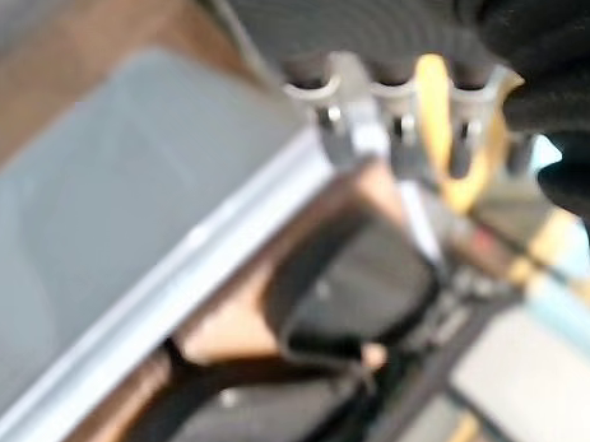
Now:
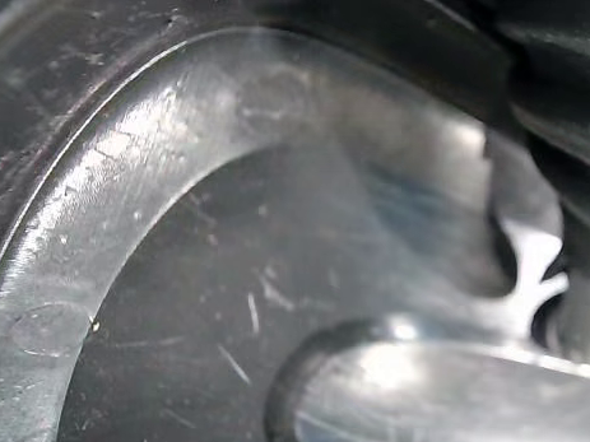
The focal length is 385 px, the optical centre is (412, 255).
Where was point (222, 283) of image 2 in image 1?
out of view
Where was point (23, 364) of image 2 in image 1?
out of view
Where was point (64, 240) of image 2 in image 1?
out of view
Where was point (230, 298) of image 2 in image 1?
out of view
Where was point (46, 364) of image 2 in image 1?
out of view
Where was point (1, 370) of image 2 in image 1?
out of view
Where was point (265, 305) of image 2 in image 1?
out of view
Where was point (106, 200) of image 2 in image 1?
out of view
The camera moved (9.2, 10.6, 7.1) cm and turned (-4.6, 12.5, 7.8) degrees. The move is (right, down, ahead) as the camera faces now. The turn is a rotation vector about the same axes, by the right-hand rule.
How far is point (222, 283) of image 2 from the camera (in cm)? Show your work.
Same point in image 1: out of view, so can't triangulate
Estimated depth ≈ 9.7 cm
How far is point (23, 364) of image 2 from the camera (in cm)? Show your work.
Same point in image 1: out of view, so can't triangulate
Estimated depth ≈ 7.8 cm
